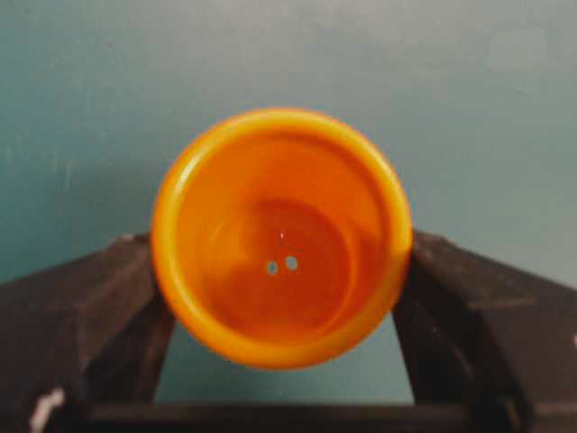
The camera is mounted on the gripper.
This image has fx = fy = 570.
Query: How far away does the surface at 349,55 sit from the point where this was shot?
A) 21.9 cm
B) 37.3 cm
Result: A) 21.9 cm
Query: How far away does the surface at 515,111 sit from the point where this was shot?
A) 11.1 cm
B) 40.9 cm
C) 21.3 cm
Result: C) 21.3 cm
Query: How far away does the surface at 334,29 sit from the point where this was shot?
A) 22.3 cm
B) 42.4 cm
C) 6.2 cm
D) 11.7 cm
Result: A) 22.3 cm
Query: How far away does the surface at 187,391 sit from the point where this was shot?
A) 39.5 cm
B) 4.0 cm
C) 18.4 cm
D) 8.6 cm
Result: C) 18.4 cm
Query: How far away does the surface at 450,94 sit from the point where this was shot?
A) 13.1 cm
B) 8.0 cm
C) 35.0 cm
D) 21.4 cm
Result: D) 21.4 cm
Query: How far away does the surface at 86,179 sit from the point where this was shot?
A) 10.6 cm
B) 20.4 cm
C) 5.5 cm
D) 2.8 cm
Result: B) 20.4 cm
